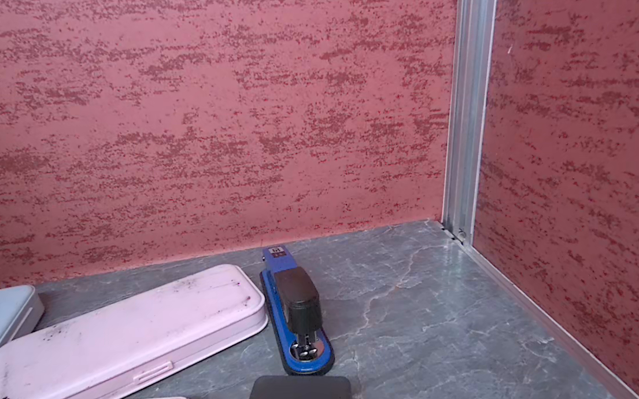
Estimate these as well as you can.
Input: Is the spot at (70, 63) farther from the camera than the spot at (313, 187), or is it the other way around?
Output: The spot at (313, 187) is further.
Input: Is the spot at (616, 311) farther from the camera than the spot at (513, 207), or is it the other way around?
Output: The spot at (513, 207) is further.
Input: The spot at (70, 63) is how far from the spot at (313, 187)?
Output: Looks like 11.0 inches.
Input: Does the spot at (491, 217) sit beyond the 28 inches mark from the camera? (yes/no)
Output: no
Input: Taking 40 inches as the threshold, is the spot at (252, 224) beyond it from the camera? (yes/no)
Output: no
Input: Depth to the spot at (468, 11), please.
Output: Estimated at 18.5 inches.
